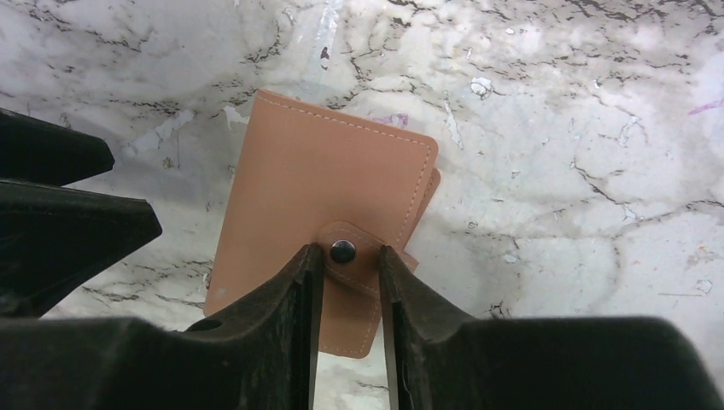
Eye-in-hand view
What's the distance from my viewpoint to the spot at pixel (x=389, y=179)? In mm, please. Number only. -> 142
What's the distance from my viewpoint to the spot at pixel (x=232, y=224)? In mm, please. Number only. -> 151
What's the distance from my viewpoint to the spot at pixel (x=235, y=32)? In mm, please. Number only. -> 144
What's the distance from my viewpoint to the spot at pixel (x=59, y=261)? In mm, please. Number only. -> 105
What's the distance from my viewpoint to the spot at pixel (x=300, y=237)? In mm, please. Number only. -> 151
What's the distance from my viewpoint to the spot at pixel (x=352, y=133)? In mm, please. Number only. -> 138
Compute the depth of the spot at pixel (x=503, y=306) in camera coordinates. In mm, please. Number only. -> 169
